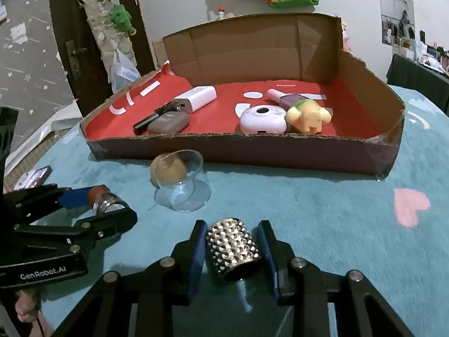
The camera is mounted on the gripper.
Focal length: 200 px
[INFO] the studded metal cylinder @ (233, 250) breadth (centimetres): 2.5
